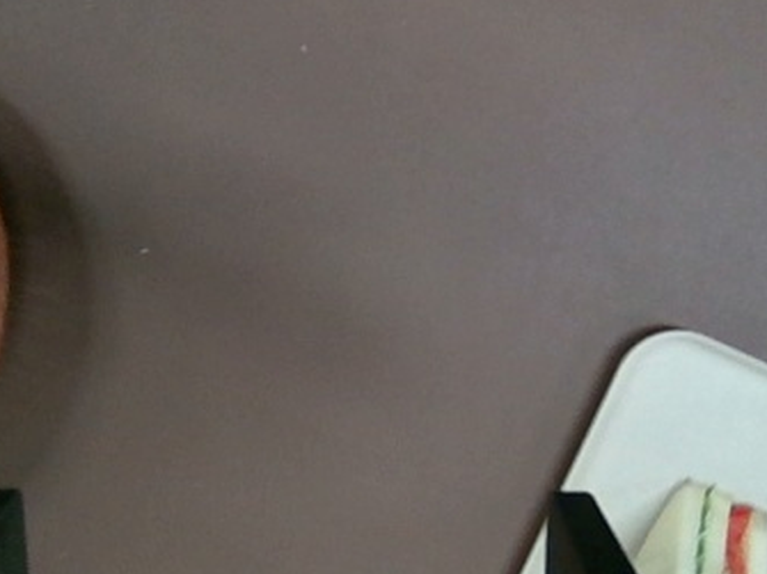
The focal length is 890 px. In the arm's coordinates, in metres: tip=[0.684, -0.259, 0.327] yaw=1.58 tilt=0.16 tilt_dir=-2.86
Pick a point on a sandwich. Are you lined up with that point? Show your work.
Sandwich: at (717, 540)
Going straight down, the gripper lands at: (360, 307)
Error right in the picture ≈ 0.191 m
Error up in the picture ≈ -0.125 m
Picture right, in the arm's axes = (cos(yaw), sin(yaw)) = (cos(1.58), sin(1.58)) = (-0.009, 1.000)
Picture up, in the arm's axes = (-sin(yaw), cos(yaw)) = (-1.000, -0.009)
Move = error right · picture right + error up · picture up = 0.191 · (-0.009, 1.000) + (-0.125) · (-1.000, -0.009) = (0.123, 0.192) m
Goal = tip + move = (0.684, -0.259) + (0.123, 0.192) = (0.807, -0.067) m
Distance to move = √(0.123² + 0.192²) = 0.228 m
Lined up (within 0.02 m)? 0.228 ≥ 0.02, so no
